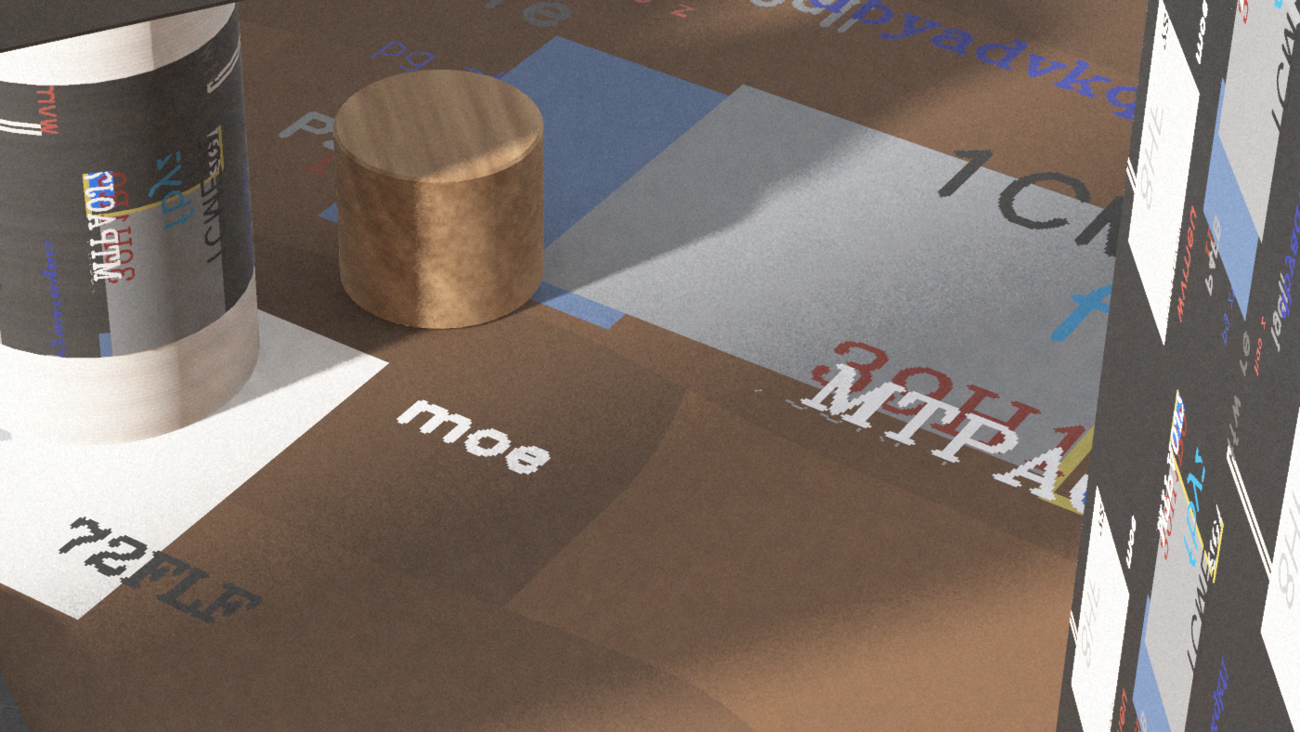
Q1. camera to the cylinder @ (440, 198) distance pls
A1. 0.456 m from the camera.

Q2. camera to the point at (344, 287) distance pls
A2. 0.477 m from the camera.

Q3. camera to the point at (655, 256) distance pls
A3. 0.487 m from the camera.

